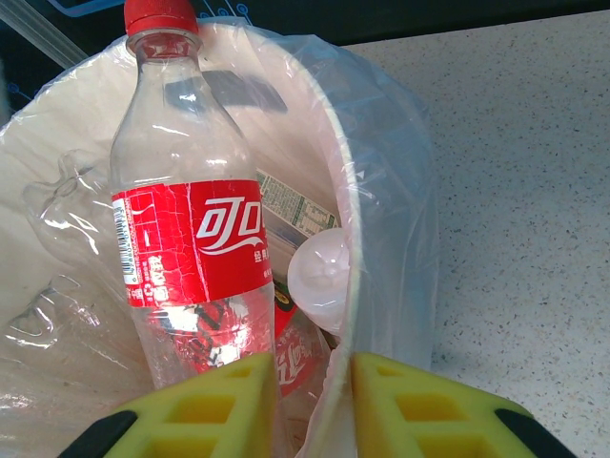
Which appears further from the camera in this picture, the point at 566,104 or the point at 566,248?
the point at 566,104

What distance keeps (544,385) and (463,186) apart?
0.20 meters

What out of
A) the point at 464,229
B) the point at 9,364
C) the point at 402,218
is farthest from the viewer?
the point at 464,229

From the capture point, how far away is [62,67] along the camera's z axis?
747 mm

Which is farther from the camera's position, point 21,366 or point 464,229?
point 464,229

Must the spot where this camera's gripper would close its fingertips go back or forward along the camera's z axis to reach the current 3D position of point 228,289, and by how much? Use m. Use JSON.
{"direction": "forward", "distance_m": 0.051}

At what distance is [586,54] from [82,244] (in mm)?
523

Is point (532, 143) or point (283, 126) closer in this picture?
point (283, 126)

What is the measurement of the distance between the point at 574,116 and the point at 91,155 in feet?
1.47

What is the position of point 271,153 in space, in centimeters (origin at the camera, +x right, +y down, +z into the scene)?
(-2.2, -4.9, 23.2)

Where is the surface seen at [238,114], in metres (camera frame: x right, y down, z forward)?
(-0.039, -0.067, 0.213)

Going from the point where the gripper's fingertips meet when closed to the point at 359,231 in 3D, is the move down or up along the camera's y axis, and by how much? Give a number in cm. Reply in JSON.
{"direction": "up", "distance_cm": 3.5}

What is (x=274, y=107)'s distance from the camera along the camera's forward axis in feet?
0.62

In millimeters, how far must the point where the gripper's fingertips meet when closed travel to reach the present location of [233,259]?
65

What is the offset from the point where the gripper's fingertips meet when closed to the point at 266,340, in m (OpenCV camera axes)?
(-0.019, 0.012, 0.069)

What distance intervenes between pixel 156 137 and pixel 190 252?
0.05m

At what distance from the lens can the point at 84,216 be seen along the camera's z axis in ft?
0.82

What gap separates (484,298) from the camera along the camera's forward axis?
13.90 inches

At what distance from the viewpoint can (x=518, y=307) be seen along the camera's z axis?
1.111 ft

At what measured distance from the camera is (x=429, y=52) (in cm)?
48.9

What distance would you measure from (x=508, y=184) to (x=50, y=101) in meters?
0.40

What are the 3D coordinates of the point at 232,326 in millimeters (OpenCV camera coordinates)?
(-29, 37, 146)

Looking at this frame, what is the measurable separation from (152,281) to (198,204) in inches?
1.33

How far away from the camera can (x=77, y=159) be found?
23.5cm

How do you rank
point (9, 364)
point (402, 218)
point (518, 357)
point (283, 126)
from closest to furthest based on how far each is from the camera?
1. point (402, 218)
2. point (283, 126)
3. point (9, 364)
4. point (518, 357)

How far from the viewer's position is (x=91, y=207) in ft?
0.82

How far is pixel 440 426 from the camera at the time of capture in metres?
0.06
